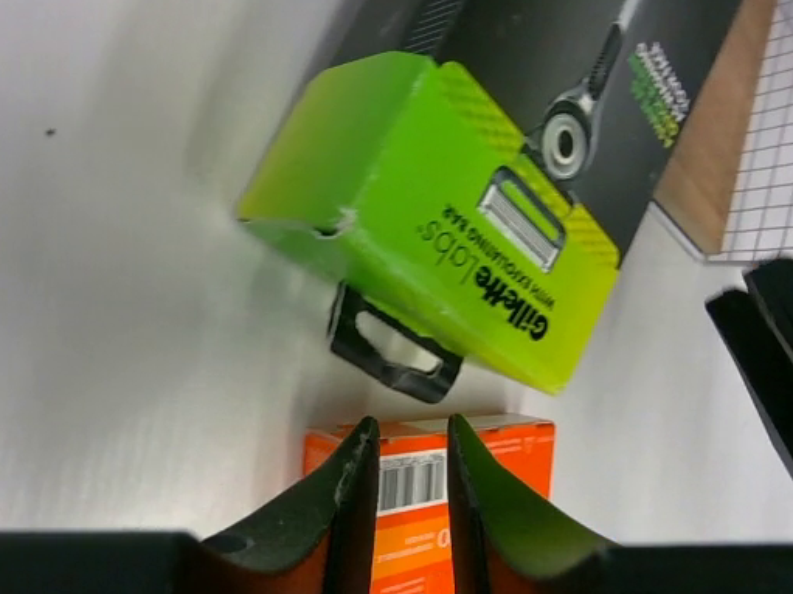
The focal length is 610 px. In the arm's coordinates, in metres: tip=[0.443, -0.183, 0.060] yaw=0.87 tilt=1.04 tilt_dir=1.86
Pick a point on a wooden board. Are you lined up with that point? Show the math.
Wooden board: pixel (696, 186)
Spot straight below the gripper: (300, 406)
Error right in the picture ≈ 0.234 m
Error up in the picture ≈ 0.093 m
Picture right, in the arm's axes = (cos(yaw), sin(yaw)) = (cos(0.87), sin(0.87)) = (0.645, 0.764)
Picture up, in the arm's axes = (-sin(yaw), cos(yaw)) = (-0.764, 0.645)
Move = error right · picture right + error up · picture up = 0.234 · (0.645, 0.764) + 0.093 · (-0.764, 0.645) = (0.080, 0.239) m
Goal = tip + move = (0.443, -0.183) + (0.080, 0.239) = (0.523, 0.056) m
Length of the move = √(0.080² + 0.239²) = 0.252 m
Lined up (within 0.02 m)? 0.252 ≥ 0.02, so no
